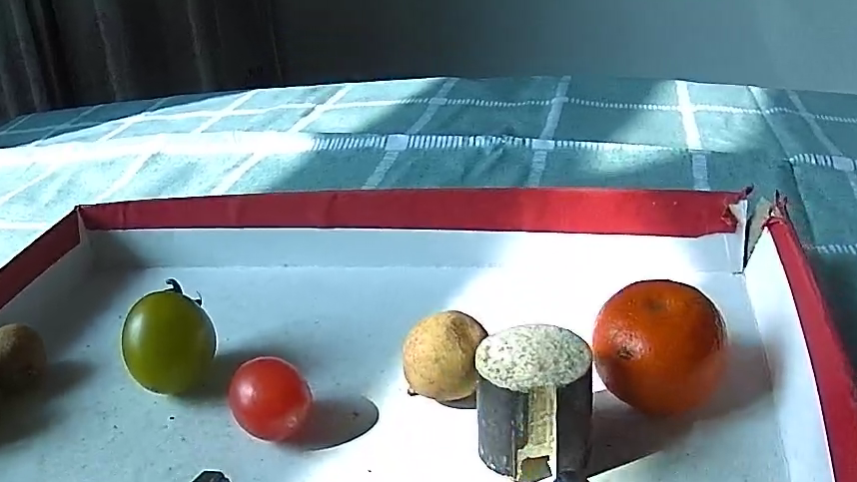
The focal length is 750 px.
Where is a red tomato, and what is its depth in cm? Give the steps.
Position in the image: (270, 397)
Edges: (229, 385), (312, 413)
Apparent size = sqrt((312 - 229)^2 + (413 - 385)^2) = 88 px
Actual size: about 2.7 cm
Distance from the camera = focal length * actual size / apparent size = 750 * 2.7 / 88 = 23.0 cm
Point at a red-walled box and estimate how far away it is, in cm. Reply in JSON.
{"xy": [400, 212], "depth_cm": 31.1}
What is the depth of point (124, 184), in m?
0.462
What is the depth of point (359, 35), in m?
1.222
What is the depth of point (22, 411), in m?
0.261
